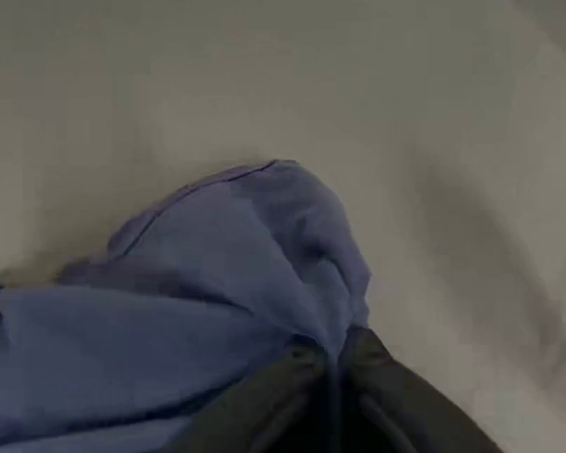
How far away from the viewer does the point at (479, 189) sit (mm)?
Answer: Close to 391 mm.
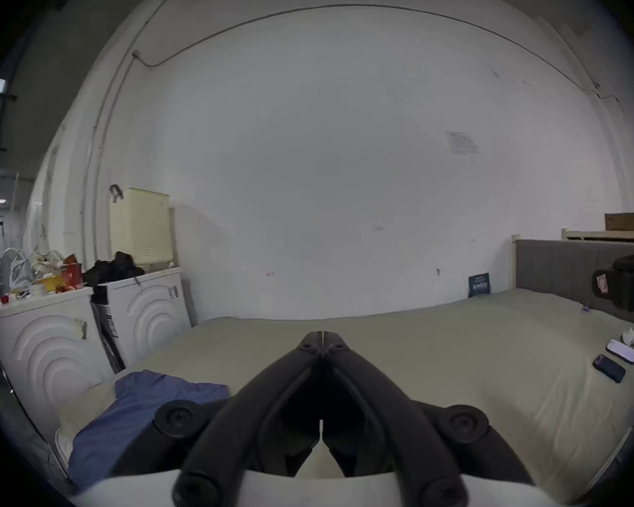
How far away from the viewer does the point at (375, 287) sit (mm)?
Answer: Close to 1113 mm.
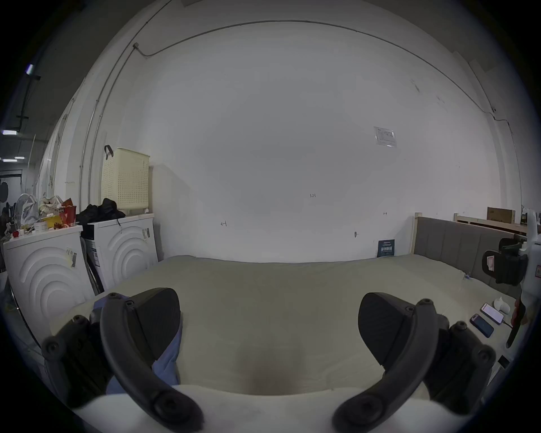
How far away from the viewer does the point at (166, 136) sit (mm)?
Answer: Close to 1091 mm.
